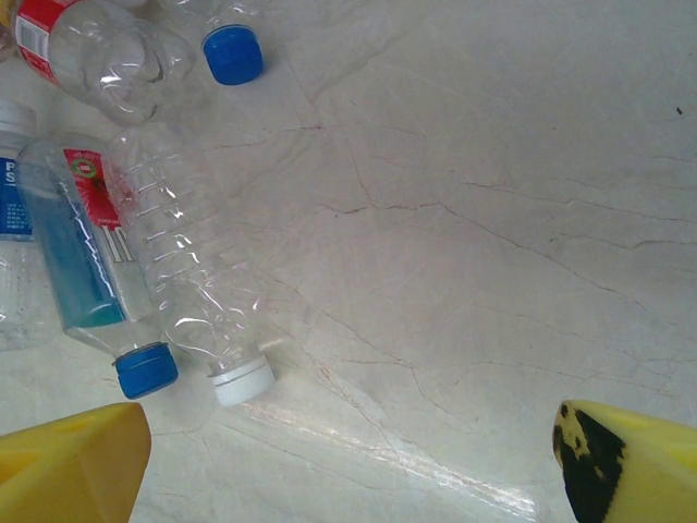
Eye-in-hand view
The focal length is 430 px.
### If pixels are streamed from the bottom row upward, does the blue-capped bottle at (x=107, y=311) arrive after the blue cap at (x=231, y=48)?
no

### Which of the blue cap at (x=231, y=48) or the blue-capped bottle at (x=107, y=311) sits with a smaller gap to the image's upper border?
the blue cap

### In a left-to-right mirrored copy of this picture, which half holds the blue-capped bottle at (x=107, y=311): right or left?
right

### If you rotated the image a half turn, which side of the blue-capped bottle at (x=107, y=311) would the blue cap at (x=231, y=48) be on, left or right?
left

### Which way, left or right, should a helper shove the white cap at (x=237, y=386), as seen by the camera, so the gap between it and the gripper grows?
left

